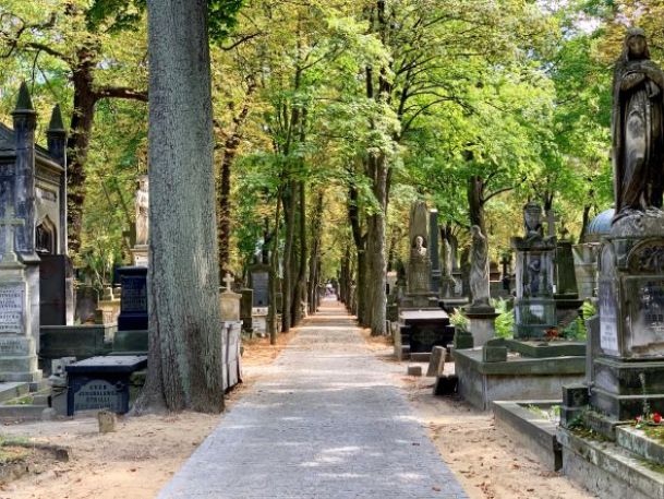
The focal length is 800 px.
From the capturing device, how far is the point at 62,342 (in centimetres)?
1536

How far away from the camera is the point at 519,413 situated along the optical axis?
28.5ft

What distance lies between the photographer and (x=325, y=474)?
720 cm

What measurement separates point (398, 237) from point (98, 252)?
1679 cm

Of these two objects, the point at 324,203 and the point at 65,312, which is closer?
the point at 65,312

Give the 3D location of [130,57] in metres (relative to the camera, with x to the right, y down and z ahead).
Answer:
(-5.36, -5.10, 21.17)

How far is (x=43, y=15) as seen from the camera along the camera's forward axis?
62.4 ft

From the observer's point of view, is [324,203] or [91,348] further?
[324,203]

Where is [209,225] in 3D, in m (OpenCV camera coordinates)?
(-1.73, -0.34, 11.29)

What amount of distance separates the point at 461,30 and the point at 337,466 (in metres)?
18.9

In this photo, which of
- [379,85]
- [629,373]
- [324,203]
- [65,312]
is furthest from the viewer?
[324,203]

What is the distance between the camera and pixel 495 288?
116ft

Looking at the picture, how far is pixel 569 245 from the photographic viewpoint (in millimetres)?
19660

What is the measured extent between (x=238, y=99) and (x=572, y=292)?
34.0ft

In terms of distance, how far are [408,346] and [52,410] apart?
32.9ft

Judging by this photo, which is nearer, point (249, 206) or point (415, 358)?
point (415, 358)

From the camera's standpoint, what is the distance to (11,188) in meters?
16.1

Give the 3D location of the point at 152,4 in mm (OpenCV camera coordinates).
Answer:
(-2505, -3401, 11084)

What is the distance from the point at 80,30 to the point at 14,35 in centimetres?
155

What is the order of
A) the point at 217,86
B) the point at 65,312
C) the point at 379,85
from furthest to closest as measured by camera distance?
the point at 379,85
the point at 217,86
the point at 65,312

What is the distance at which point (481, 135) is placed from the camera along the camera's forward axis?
2407 cm

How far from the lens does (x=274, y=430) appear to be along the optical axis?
9.62 metres

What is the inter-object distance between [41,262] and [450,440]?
11.6 m
